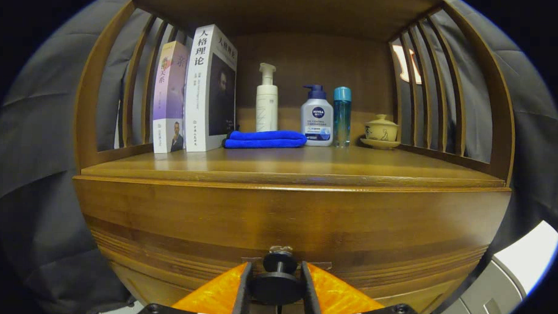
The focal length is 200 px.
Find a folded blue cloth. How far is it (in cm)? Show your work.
Pixel: (265, 139)
Endpoints: (225, 139), (306, 139)
Span in the image = 306 − 225 = 81 px
Physical span ≈ 13.4 cm
Distance from the camera = focal length × physical span / span in the image = 200 × 13.4 / 81 = 33.1 cm
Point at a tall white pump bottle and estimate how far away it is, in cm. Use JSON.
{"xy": [266, 99], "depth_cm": 34.6}
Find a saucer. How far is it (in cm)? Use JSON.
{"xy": [380, 145], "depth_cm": 35.8}
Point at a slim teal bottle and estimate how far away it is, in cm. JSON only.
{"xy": [341, 115], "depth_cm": 35.7}
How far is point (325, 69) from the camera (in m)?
0.409
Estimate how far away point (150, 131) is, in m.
0.297
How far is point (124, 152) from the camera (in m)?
0.239
